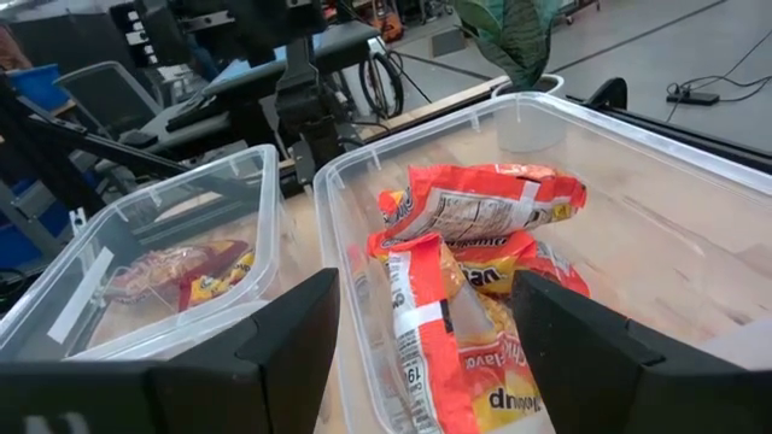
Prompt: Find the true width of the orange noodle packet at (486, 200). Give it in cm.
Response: About 4.3 centimeters.

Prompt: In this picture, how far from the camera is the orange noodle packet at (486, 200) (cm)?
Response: About 21.9 centimeters.

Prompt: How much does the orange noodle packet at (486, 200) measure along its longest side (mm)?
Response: About 153 millimeters.

